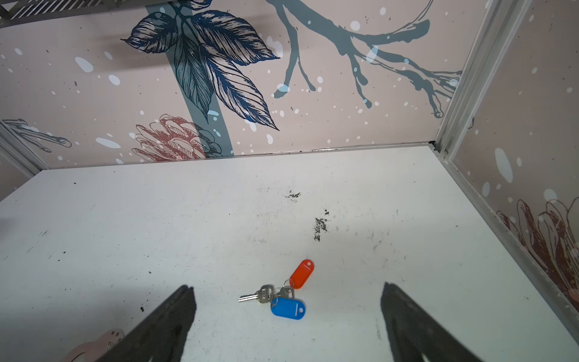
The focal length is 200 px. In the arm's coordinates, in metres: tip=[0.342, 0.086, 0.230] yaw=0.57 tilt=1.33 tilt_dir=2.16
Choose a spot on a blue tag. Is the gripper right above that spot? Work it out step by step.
Blue tag: at (287, 308)
Where the gripper would land: below the image
Gap right in the image ≈ -0.022 m
Gap up in the image ≈ 0.068 m
Image right, in the arm's axes = (cos(yaw), sin(yaw)) = (cos(0.57), sin(0.57)) = (0.842, 0.540)
Image up, in the arm's axes = (-sin(yaw), cos(yaw)) = (-0.540, 0.842)
Move = gap right × image right + gap up × image up = -0.022 × (0.842, 0.540) + 0.068 × (-0.540, 0.842) = (-0.055, 0.045) m
New position = tip + move = (0.342, 0.086) + (-0.055, 0.045) = (0.287, 0.131) m
Distance to move = √((-0.055)² + 0.045²) = 0.071 m
Lined up (within 0.02 m)? 0.071 ≥ 0.02, so no
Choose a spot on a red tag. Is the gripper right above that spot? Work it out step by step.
Red tag: at (302, 274)
Where the gripper would land: below the image
Gap right in the image ≈ 0.001 m
Gap up in the image ≈ 0.112 m
Image right, in the arm's axes = (cos(yaw), sin(yaw)) = (cos(0.57), sin(0.57)) = (0.842, 0.540)
Image up, in the arm's axes = (-sin(yaw), cos(yaw)) = (-0.540, 0.842)
Move = gap right × image right + gap up × image up = 0.001 × (0.842, 0.540) + 0.112 × (-0.540, 0.842) = (-0.060, 0.095) m
New position = tip + move = (0.342, 0.086) + (-0.060, 0.095) = (0.282, 0.181) m
Distance to move = √((-0.060)² + 0.095²) = 0.112 m
Lined up (within 0.02 m)? 0.112 ≥ 0.02, so no
